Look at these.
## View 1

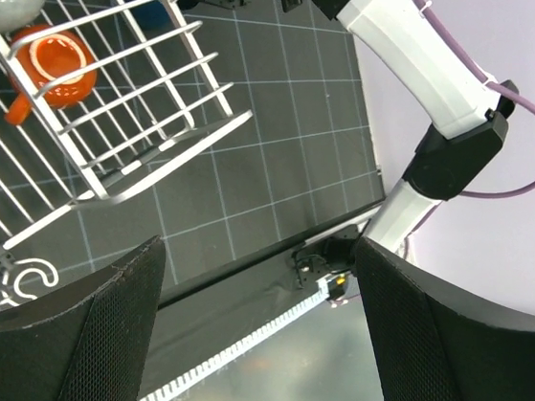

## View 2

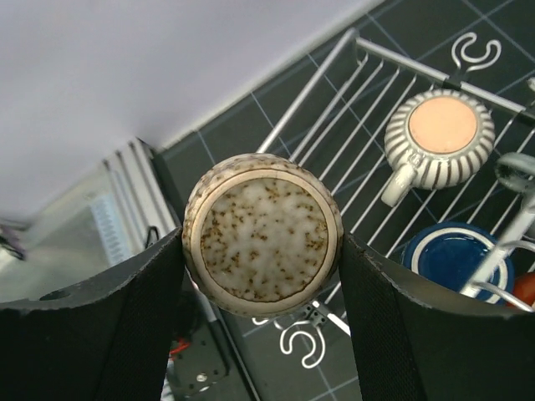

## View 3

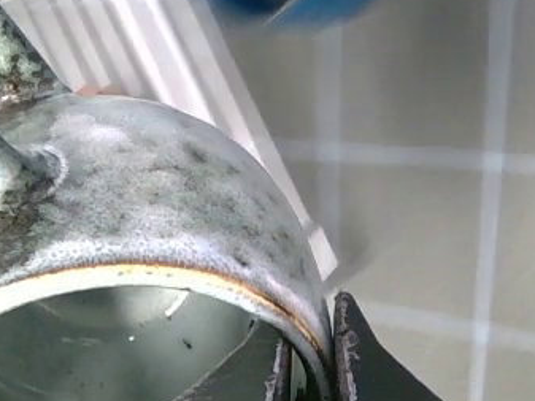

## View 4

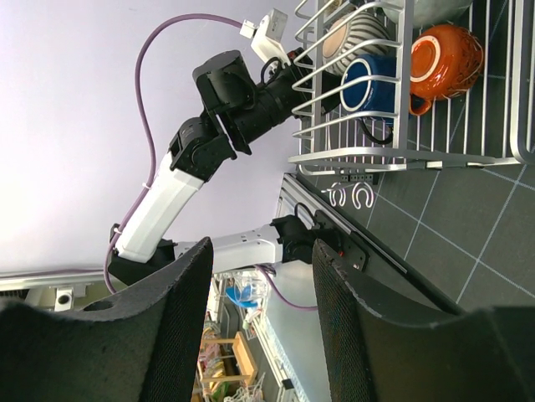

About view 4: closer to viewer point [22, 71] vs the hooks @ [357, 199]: The hooks @ [357, 199]
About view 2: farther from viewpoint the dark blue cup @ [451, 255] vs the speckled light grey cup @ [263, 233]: The dark blue cup
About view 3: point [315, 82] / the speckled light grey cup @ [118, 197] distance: 31.9 centimeters
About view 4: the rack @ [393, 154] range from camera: 27.0 centimeters
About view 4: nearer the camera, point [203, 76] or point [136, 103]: Point [203, 76]
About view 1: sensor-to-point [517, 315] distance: 7.0 centimeters
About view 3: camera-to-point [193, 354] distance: 17.8 centimeters
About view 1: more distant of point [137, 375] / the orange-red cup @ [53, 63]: The orange-red cup @ [53, 63]
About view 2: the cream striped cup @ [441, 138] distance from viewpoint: 30.3 centimeters
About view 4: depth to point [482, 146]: 40.5 centimeters
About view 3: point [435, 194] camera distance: 37.7 centimeters
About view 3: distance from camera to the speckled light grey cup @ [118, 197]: 10.3 centimeters
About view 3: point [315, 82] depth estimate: 40.7 centimeters
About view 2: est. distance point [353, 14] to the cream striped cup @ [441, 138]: 31.8 centimeters
